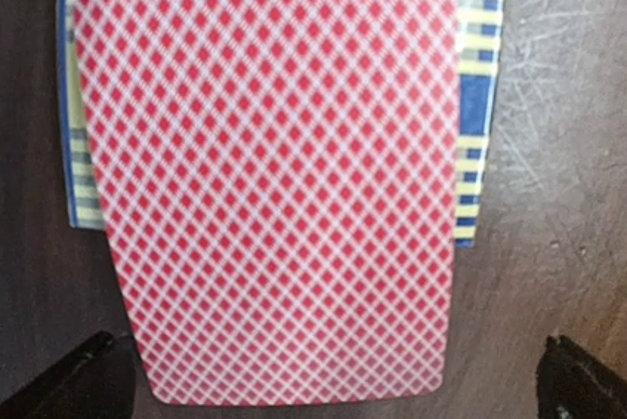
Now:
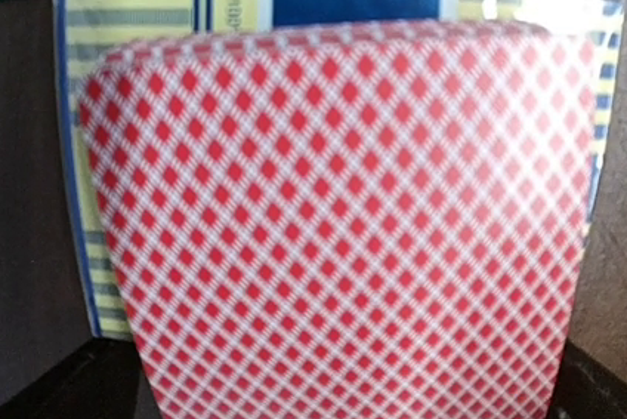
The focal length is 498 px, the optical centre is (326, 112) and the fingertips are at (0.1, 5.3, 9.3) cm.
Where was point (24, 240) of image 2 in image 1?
[20, 156]
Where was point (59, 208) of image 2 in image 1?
[52, 124]
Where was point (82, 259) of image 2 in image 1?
[66, 153]
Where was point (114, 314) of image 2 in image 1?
[90, 203]
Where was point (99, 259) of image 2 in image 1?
[80, 153]
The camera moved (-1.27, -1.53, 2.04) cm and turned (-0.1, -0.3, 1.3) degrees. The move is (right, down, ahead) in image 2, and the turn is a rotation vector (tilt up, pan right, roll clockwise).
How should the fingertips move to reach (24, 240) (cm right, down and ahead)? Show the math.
In image 1: (20, 156)
Lens distortion: too large to triangulate
Depth by eye ~ 9.7 cm
Right of the camera ~ -6.9 cm
Down from the camera ~ 2.9 cm
Offset = (right, down, depth) - fingertips = (-6.9, 2.9, 9.7) - (0.1, 5.3, 9.3) = (-7.0, -2.4, 0.4) cm
Between the fingers? no
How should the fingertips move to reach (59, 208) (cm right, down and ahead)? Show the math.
In image 1: (52, 124)
Lens distortion: too large to triangulate
Depth by eye ~ 9.5 cm
Right of the camera ~ -5.7 cm
Down from the camera ~ 2.0 cm
Offset = (right, down, depth) - fingertips = (-5.7, 2.0, 9.5) - (0.1, 5.3, 9.3) = (-5.8, -3.3, 0.2) cm
Between the fingers? no
